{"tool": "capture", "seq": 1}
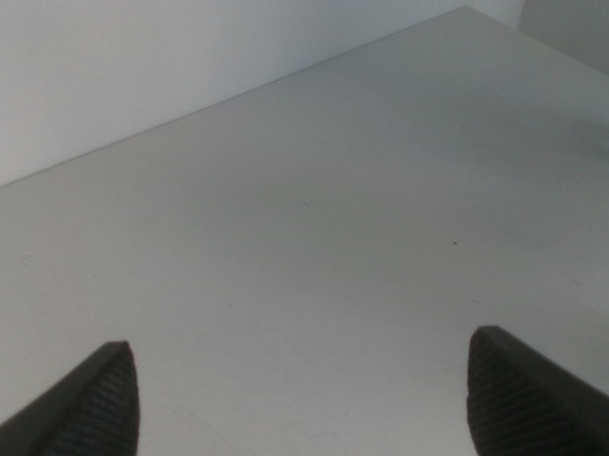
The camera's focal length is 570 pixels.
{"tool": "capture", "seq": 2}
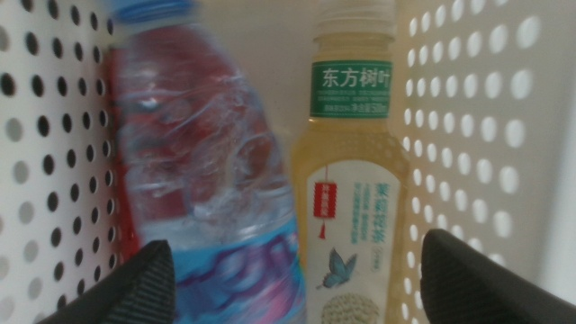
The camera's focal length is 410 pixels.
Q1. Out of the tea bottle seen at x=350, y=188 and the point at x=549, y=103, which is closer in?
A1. the point at x=549, y=103

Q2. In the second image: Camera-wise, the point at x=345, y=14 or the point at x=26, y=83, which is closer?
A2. the point at x=26, y=83

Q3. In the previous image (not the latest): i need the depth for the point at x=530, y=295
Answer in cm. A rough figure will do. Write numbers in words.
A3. fifty-three centimetres

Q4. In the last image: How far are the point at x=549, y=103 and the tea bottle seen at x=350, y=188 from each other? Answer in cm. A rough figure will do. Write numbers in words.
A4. eight centimetres

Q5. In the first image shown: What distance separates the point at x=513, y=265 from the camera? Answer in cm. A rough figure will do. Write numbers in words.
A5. fifty-six centimetres

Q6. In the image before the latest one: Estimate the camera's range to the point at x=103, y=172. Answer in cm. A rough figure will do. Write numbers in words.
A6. sixty-six centimetres

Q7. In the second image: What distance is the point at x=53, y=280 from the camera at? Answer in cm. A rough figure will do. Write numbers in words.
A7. eighteen centimetres

